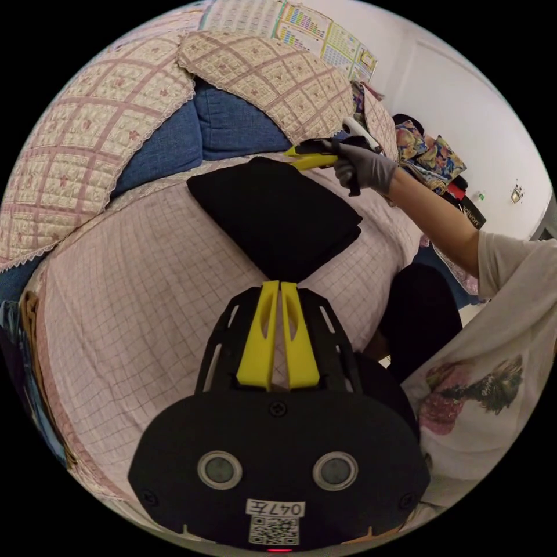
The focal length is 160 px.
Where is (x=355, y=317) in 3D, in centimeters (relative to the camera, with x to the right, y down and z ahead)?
(18.3, 8.2, 36.7)

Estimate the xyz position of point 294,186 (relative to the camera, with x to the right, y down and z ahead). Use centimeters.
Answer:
(4.7, -31.4, 47.9)

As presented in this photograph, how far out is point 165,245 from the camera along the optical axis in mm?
326

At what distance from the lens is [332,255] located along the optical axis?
0.423 metres

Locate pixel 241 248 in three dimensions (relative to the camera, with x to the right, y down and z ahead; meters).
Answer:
(-0.088, -0.080, 0.364)

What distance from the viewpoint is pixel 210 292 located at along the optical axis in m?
0.300

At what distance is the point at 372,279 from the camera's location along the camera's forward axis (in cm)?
43.8

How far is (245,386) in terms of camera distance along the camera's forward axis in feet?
0.199

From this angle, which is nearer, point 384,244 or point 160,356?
point 160,356

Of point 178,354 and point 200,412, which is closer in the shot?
point 200,412

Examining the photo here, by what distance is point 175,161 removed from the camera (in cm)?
49.3

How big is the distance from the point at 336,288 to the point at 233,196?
1.227 feet

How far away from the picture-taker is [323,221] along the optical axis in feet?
1.392

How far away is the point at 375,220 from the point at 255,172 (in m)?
0.538

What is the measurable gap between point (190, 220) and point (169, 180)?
0.382 metres

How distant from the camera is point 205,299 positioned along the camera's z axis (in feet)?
0.951

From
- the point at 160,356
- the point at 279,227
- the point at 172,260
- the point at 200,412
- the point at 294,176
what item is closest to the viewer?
the point at 200,412

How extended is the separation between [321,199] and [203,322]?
0.479 meters

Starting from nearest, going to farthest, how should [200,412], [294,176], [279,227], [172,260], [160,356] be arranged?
[200,412], [160,356], [172,260], [279,227], [294,176]

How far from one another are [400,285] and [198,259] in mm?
580

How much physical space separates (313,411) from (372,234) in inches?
25.36

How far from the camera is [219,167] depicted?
2.053 feet

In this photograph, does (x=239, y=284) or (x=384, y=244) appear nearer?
(x=239, y=284)
